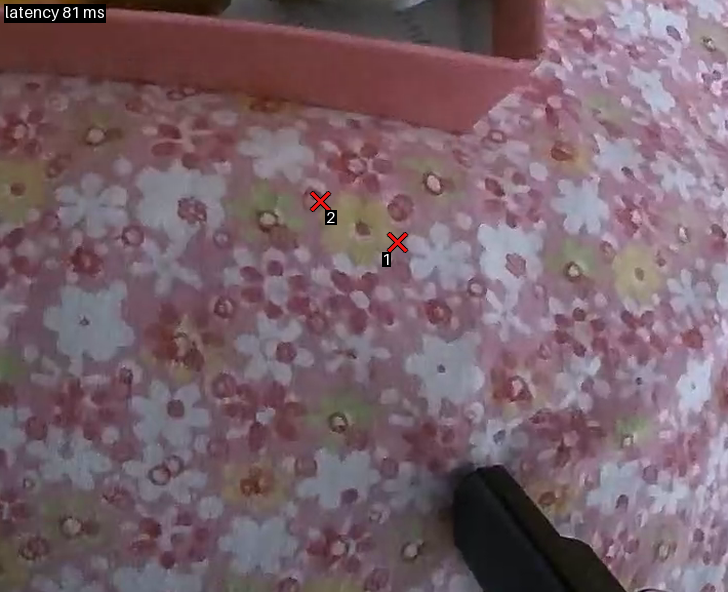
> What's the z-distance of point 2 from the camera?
Around 10.6cm.
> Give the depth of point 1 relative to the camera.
Around 10.8cm.
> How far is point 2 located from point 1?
Around 1.5cm.
